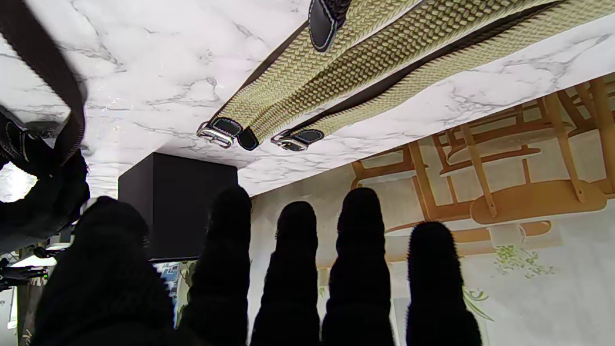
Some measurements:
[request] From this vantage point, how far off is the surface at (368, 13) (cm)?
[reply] 20.6 centimetres.
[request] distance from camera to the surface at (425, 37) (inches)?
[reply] 9.1 inches.
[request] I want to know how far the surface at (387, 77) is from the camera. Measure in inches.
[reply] 12.5 inches.
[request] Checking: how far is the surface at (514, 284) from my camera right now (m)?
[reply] 0.525 metres.
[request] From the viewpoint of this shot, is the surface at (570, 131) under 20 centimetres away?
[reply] No.
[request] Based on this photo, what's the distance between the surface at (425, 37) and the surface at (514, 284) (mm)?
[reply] 468 millimetres.
